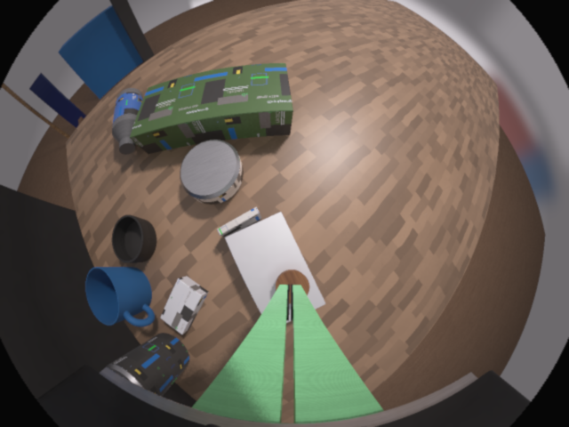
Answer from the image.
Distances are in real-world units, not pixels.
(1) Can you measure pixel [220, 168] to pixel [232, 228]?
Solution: 0.077 meters
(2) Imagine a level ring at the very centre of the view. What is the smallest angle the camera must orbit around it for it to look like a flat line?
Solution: 79 deg
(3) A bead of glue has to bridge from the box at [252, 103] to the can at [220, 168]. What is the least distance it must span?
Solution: 0.017 meters
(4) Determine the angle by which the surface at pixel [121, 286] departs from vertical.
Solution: 0 deg
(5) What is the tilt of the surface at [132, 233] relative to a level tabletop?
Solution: 0 deg
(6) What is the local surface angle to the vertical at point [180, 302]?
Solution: 90 deg
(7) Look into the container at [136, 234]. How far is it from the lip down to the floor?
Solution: 0.028 meters
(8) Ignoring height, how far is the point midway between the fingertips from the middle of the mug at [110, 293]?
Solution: 0.237 meters
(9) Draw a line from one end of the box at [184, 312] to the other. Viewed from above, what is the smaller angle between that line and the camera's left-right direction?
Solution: 61 deg
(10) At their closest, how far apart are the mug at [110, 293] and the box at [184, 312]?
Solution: 0.010 meters
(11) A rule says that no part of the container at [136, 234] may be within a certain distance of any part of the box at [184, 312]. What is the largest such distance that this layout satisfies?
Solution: 0.064 meters
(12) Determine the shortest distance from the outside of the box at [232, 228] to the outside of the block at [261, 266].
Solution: 0.004 meters
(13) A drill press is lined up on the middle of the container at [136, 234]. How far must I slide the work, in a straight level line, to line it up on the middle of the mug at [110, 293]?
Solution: 0.080 meters
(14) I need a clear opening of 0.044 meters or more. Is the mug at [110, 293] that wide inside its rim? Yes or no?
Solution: yes
